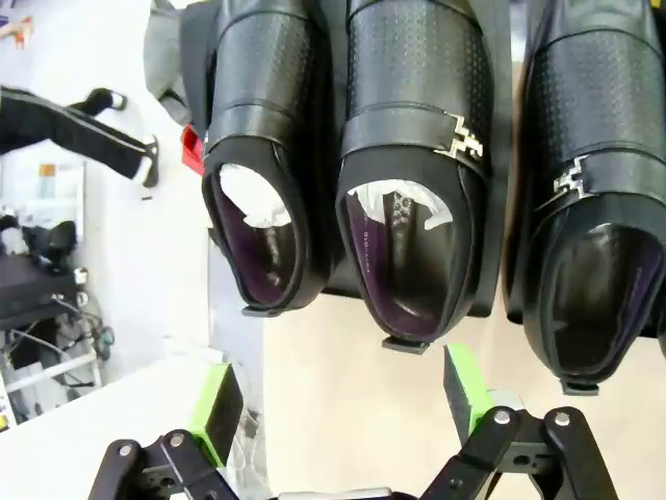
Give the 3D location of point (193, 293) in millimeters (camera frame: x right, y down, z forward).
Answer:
(-689, 179, 1745)

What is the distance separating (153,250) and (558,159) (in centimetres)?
196.4

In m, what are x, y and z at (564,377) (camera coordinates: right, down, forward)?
(0.134, 0.071, 0.185)

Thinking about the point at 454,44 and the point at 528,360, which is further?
the point at 528,360

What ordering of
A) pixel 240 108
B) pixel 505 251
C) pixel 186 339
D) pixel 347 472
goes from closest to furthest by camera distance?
1. pixel 240 108
2. pixel 505 251
3. pixel 347 472
4. pixel 186 339

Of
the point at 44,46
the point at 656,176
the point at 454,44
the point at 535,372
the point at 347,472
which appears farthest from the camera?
the point at 44,46

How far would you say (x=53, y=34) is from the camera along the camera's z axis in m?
2.084

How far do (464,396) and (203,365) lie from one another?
1.834 meters

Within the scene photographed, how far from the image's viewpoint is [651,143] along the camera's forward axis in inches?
5.29

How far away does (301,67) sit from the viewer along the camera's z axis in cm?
22.0

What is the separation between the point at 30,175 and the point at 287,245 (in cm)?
318.6

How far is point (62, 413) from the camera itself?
1.134 metres

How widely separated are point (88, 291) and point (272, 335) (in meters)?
2.324

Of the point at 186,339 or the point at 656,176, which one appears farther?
the point at 186,339

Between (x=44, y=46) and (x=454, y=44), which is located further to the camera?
(x=44, y=46)

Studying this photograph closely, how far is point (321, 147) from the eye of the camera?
244 millimetres

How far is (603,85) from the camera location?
148 mm

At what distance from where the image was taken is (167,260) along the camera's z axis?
1.788 meters

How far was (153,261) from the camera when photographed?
1.833m

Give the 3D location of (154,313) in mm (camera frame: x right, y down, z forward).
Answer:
(-982, 308, 1885)

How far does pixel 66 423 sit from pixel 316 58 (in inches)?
60.58

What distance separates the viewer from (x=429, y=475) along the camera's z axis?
15.34 inches

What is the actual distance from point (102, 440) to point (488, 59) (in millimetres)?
1494
